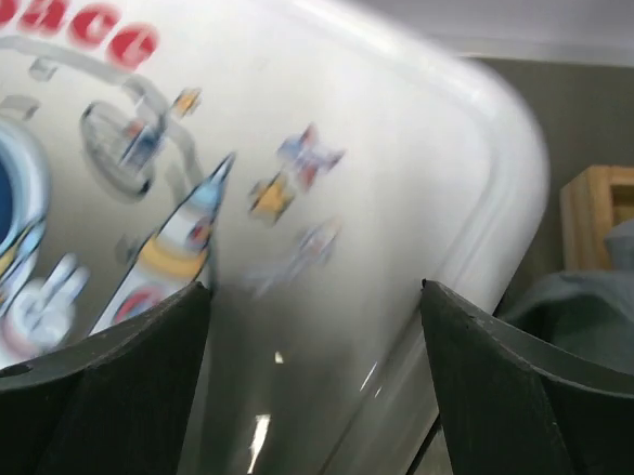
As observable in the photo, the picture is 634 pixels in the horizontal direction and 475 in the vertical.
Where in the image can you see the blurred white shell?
[336,186]

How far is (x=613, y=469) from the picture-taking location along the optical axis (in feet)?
0.175

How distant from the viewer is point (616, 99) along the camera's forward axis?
1.305ft

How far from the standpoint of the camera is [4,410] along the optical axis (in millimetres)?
51

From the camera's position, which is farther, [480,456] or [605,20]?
[605,20]

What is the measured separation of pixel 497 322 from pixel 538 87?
39.7cm

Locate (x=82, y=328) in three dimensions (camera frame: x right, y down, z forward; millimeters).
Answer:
(-85, 33, 151)

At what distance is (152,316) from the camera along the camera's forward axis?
105 millimetres

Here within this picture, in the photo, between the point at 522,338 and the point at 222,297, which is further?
the point at 222,297

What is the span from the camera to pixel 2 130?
0.573ft

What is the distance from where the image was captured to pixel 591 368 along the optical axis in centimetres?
7.4

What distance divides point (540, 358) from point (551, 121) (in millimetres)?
393

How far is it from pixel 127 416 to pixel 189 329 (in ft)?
0.130

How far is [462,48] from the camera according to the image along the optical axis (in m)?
0.420

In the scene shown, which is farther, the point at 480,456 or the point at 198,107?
the point at 198,107

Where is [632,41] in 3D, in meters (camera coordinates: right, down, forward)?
(0.305, -0.190, 0.381)

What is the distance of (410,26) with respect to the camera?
0.410 m

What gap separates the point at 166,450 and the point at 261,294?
63 millimetres
